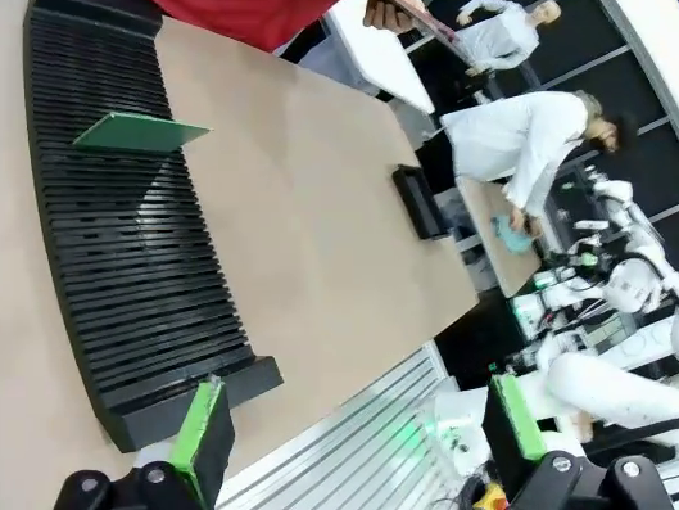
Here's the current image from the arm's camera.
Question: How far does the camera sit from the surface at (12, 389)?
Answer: 260 millimeters

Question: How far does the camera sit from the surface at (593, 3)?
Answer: 3888 millimeters

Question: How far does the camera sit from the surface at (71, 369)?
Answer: 308 millimeters

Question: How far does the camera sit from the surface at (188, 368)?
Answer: 383 millimeters

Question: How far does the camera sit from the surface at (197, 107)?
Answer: 571 millimeters

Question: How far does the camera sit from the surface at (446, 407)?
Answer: 1013 millimeters

